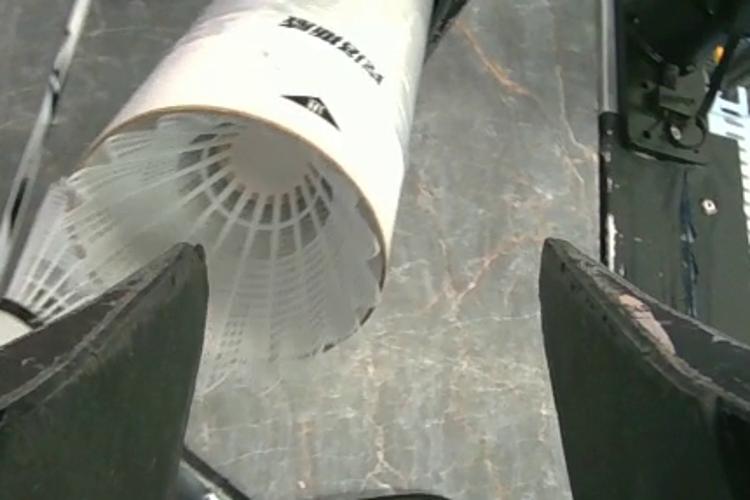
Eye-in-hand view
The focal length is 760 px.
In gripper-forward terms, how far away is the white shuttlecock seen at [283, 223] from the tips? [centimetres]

2.8 cm.

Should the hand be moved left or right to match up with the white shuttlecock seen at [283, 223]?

Left.

